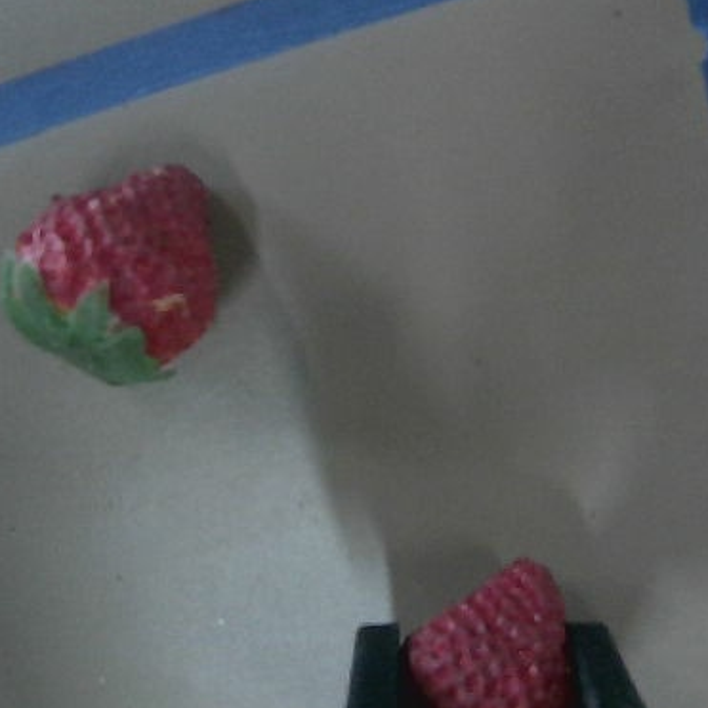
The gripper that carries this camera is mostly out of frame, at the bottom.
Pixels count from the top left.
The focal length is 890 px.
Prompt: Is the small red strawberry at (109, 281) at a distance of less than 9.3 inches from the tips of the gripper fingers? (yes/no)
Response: Yes.

